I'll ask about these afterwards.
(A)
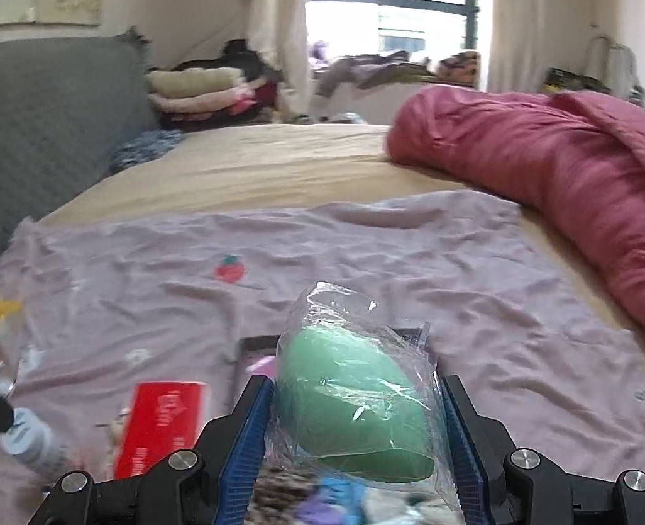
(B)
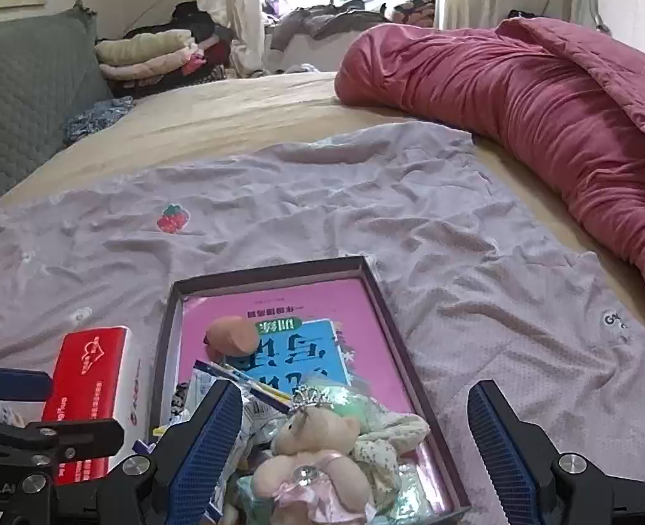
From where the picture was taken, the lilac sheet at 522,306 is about 38.6 cm away.
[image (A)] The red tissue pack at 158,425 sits 27.8 cm from the camera.
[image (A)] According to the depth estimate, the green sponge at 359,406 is 10.0 cm from the camera.
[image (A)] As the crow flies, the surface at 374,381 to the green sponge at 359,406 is 0.9 cm.
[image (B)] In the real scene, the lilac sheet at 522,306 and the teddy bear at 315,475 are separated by 30.7 cm, point to point.
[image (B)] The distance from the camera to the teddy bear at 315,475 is 18.7 cm.
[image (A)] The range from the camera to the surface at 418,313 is 52.8 cm.
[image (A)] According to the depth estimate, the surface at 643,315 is 43.5 cm from the camera.
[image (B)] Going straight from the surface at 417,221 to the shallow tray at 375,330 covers 20.1 cm.
